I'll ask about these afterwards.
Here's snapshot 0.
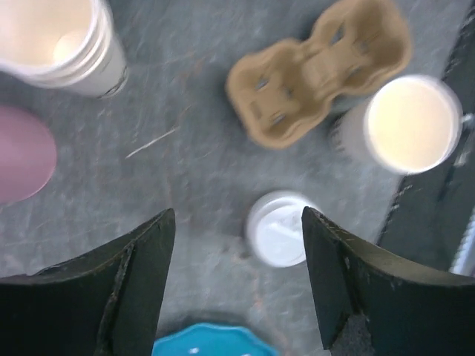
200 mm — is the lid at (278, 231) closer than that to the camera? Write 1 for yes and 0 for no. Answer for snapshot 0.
0
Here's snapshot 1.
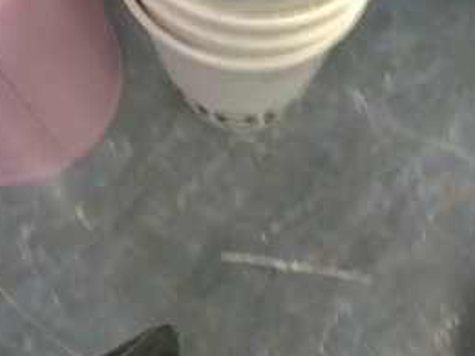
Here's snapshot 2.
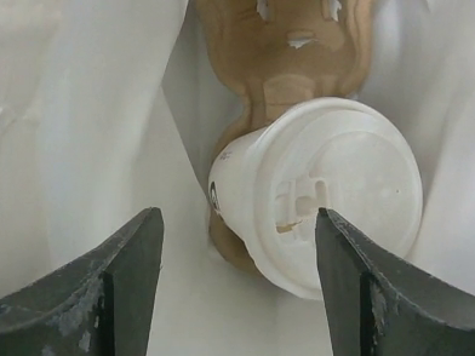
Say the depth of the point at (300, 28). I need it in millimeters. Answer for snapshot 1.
219 mm
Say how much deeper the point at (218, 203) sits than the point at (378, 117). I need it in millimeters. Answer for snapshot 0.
101 mm
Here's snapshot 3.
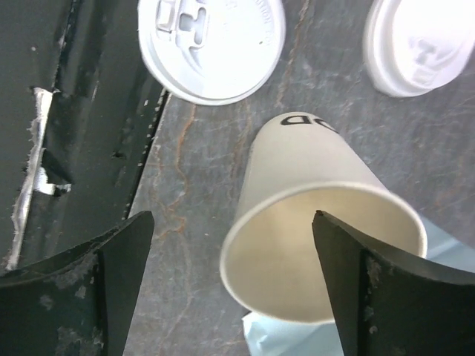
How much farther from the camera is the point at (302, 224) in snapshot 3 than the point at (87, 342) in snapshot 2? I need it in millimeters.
105 mm
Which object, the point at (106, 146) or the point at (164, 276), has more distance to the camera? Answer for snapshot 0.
the point at (106, 146)
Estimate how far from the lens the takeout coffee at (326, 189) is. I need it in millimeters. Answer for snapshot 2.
193 mm
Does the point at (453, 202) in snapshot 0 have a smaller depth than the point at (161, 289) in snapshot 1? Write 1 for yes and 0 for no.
0
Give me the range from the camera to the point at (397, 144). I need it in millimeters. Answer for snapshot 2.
196 mm
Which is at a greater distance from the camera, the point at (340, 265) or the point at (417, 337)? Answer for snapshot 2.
the point at (340, 265)
